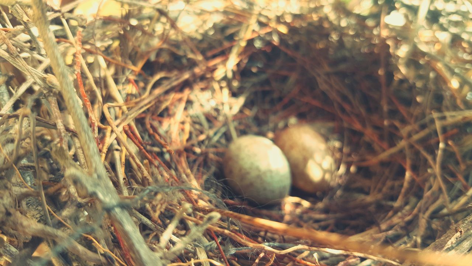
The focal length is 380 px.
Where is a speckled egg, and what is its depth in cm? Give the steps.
Pixel: (257, 170)
Edge pixels: (232, 142), (283, 198)
Apparent size = √((283 - 232)² + (198 - 142)²) = 76 px
True size ≈ 2.2 cm
Distance = focal length · true size / apparent size = 380 · 2.2 / 76 = 11.0 cm
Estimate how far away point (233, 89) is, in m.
0.138
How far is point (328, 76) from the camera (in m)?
0.138
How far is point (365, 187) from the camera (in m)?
0.126
